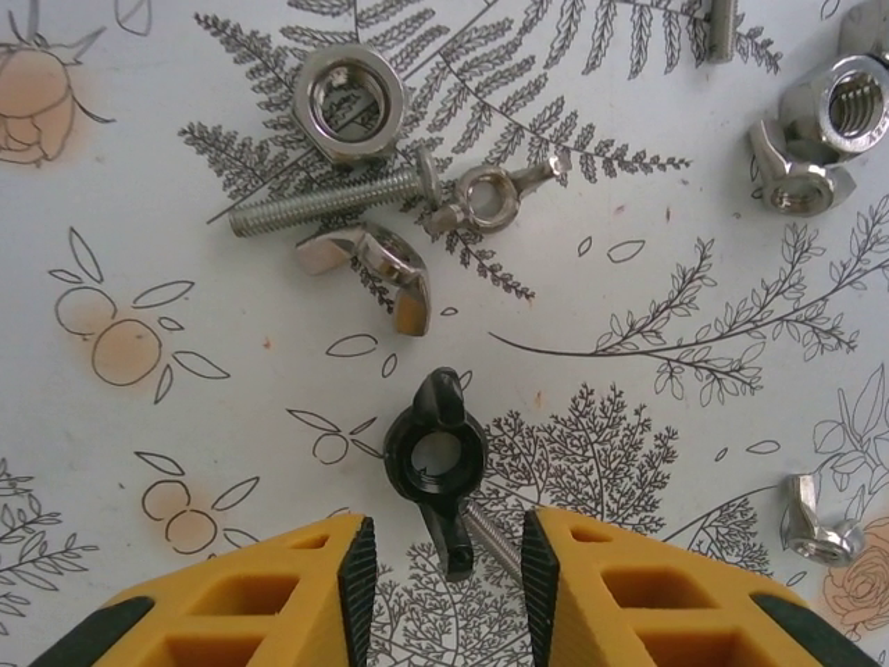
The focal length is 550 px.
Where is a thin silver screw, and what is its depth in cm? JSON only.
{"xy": [264, 216], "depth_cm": 9.6}
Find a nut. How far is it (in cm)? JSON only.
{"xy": [338, 66], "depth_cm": 9.2}
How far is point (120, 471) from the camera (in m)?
0.103
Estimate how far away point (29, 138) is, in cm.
9.2
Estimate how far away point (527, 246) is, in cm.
11.0
